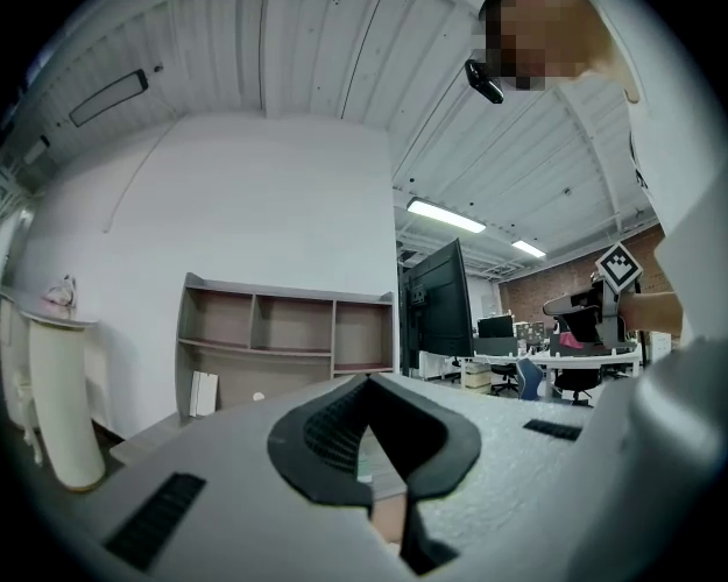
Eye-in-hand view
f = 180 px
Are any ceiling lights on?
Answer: Yes, they are.
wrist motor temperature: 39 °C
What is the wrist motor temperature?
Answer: 39 °C
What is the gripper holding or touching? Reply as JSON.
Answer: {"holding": null}
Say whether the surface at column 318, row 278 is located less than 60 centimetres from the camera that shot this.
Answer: No.
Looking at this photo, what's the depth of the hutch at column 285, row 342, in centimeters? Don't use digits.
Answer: Seventy-two centimetres.
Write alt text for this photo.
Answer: A fisheye view from a gripper in a white-walled office, with an empty shelf unit ahead and desks and a person to the right.
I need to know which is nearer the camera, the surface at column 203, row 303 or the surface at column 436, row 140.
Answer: The surface at column 203, row 303.
